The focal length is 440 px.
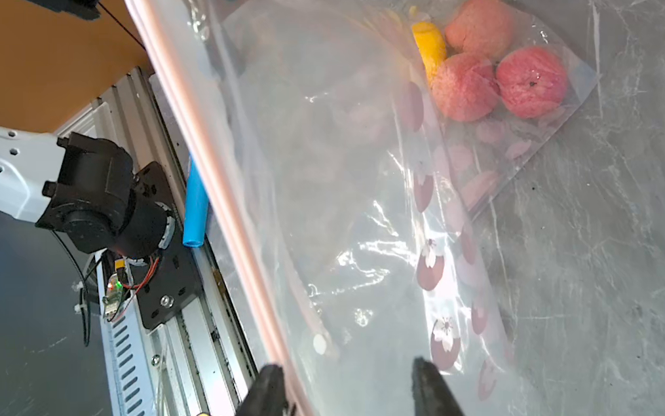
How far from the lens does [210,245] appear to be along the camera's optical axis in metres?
0.514

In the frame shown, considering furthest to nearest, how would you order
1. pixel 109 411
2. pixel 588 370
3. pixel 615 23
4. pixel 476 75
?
pixel 109 411, pixel 615 23, pixel 476 75, pixel 588 370

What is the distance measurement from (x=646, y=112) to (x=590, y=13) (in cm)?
12.4

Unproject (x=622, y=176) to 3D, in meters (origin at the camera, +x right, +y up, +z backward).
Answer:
(0.243, 0.026, -0.362)

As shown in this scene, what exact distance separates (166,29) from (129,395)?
17.99 inches

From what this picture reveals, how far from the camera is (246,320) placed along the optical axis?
0.453 m

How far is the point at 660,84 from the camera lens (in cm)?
37.5

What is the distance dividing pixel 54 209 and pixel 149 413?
0.198 meters

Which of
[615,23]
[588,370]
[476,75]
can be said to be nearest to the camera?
[588,370]

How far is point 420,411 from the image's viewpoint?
0.290ft

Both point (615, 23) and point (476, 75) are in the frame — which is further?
point (615, 23)

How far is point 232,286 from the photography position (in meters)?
0.473

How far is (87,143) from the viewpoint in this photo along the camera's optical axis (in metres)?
0.434

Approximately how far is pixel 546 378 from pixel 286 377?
1.003ft

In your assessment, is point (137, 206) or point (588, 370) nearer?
point (588, 370)

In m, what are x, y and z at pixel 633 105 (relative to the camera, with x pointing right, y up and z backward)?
(0.271, 0.087, -0.379)

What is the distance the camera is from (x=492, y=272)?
377 mm

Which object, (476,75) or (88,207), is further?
(88,207)

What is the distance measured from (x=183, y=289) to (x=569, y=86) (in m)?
0.438

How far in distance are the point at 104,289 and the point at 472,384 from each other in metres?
0.407

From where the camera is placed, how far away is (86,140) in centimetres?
43.6

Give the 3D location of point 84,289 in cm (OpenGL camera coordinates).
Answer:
(-28.8, -8.5, -54.5)

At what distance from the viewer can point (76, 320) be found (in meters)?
0.536
